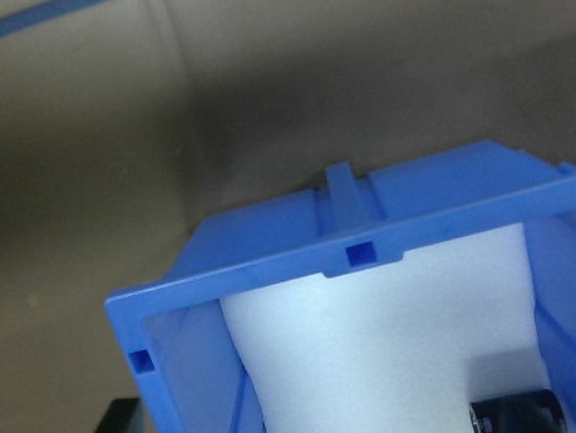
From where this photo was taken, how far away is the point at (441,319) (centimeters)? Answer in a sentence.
The camera is separated from the point at (441,319) by 35 cm.
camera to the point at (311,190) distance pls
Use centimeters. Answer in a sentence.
The range from the camera to the point at (311,190) is 34 cm.
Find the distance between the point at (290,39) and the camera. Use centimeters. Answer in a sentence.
In camera coordinates, the point at (290,39) has a depth of 32 cm.
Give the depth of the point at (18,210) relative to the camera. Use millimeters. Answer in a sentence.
In camera coordinates, the point at (18,210) has a depth of 357 mm.
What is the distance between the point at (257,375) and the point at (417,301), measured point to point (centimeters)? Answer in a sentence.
The 3D distance between the point at (257,375) and the point at (417,301) comes to 11 cm.
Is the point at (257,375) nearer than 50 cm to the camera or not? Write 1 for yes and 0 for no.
1
